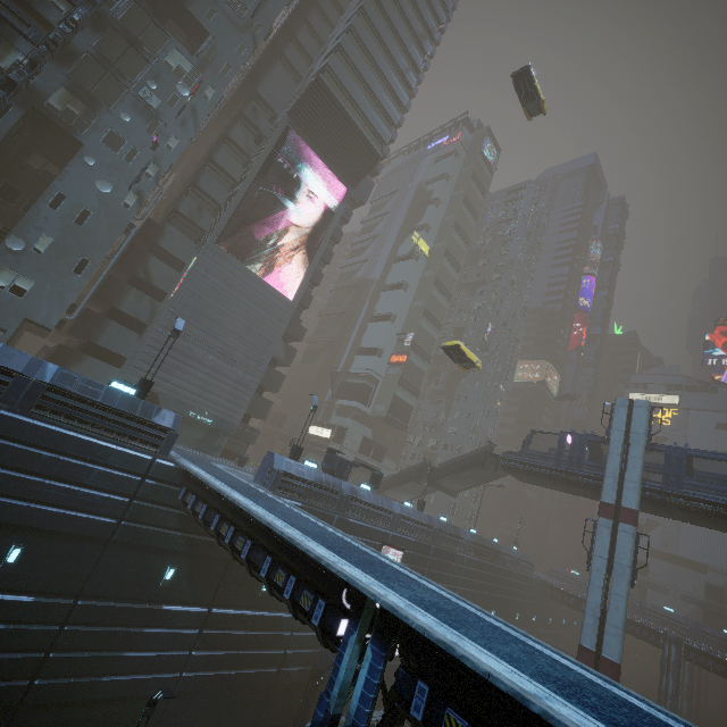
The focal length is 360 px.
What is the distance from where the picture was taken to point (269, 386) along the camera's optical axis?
3606cm

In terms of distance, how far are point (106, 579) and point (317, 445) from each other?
124 ft

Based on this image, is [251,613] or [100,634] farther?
[251,613]

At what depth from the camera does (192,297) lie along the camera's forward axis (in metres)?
28.2

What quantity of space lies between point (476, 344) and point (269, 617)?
54601 millimetres

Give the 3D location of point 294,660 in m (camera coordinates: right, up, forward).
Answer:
(-4.12, -17.82, 21.81)

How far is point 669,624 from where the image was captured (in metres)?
48.6

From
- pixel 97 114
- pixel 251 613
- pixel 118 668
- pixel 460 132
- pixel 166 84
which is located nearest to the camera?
pixel 118 668

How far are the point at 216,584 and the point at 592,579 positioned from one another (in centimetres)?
2354

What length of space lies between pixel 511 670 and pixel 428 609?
2.21 metres

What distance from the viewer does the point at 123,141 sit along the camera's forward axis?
26.4 m

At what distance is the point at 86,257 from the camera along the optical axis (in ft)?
81.8

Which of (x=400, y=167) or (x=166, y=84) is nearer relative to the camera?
(x=166, y=84)

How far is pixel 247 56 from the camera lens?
32500 mm

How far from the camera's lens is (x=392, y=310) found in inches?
2218

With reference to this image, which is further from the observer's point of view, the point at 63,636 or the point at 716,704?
the point at 716,704

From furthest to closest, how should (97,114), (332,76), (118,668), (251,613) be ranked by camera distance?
(332,76) > (97,114) > (251,613) > (118,668)

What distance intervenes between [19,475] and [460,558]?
33.2 metres

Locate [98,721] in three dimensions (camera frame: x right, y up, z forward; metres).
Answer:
(-11.28, -15.24, 15.45)

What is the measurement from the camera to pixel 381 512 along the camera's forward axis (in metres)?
27.4

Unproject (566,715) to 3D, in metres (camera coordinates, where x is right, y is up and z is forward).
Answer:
(2.95, -5.11, 5.29)

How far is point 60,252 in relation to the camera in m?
24.0

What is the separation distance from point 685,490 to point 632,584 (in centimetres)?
717
